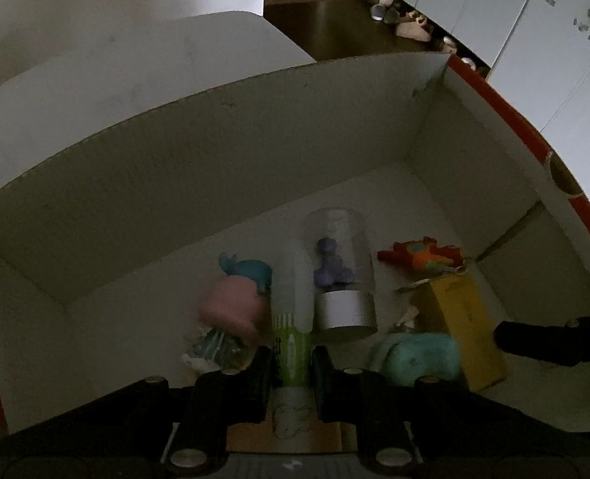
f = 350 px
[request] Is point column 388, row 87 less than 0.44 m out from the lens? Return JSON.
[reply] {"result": true}
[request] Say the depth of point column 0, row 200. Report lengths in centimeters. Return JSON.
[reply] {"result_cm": 10.6}
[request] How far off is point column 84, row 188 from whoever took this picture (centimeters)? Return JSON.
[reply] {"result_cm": 13.4}
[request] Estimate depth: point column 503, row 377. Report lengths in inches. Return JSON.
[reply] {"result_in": 6.4}
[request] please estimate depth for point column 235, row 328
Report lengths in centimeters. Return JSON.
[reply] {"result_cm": 17.0}
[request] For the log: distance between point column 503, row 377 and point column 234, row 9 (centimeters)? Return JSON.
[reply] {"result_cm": 122.1}
